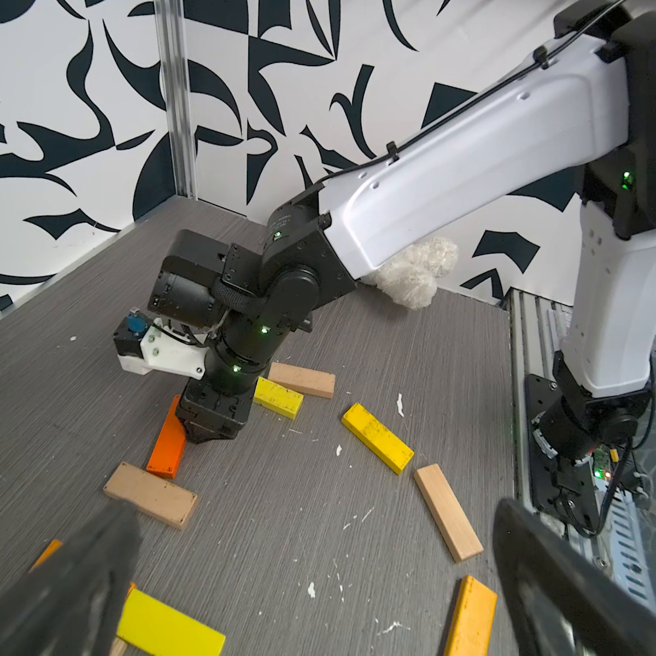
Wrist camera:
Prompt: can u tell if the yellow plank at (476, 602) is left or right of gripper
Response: Right.

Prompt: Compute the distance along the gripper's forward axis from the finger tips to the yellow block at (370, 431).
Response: Approx. 28.3 centimeters.

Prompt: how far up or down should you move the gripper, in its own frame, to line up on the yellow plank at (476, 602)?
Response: Move the gripper 29.4 centimeters down.

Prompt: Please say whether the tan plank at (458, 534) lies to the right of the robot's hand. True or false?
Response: true

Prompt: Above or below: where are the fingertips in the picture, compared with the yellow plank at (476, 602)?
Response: The fingertips appear above the yellow plank at (476, 602) in the picture.

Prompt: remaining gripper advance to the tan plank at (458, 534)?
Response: Close to 18.4 centimeters.

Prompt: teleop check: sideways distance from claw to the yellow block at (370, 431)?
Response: 8.1 centimeters right.

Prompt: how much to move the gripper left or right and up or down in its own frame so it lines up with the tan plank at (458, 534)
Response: It's 16.0 centimeters right and 27.8 centimeters down in the gripper's frame.

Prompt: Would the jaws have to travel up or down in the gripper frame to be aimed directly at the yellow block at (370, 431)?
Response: Shift down.

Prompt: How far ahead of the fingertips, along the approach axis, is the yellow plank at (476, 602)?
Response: Something like 13.1 centimeters.

